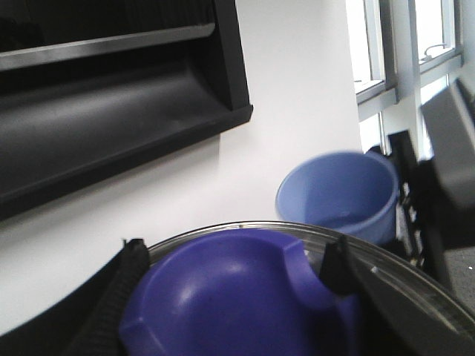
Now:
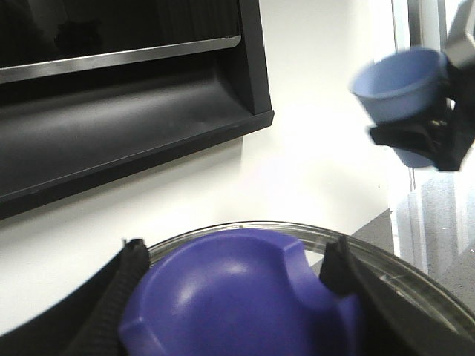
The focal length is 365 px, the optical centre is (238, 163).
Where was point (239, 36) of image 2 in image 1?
[212, 24]
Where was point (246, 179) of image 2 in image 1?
[225, 179]
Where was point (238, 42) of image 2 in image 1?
[212, 31]
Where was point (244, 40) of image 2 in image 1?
[219, 29]
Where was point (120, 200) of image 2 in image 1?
[87, 209]
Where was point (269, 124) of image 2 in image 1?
[248, 120]
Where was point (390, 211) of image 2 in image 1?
hidden
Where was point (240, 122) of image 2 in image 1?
[217, 119]
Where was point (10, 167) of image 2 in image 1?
out of view
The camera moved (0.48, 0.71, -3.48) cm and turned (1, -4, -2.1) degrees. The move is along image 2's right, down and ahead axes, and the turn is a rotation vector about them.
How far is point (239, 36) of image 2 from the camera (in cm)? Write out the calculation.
In image 1: (212, 24)
Lens distortion: small
Corrected for the turn = (212, 24) rotated by (-1, 4, 2.1) degrees = (243, 31)
Shift in y = 31 - 36 = -5 px, too small to triangulate
Depth ≈ 46.5 cm
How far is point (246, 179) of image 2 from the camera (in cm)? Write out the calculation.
In image 1: (225, 179)
Lens distortion: small
Corrected for the turn = (225, 179) rotated by (-1, 4, 2.1) degrees = (250, 185)
Shift in y = 185 - 179 = 6 px, too small to triangulate
Depth ≈ 58.7 cm
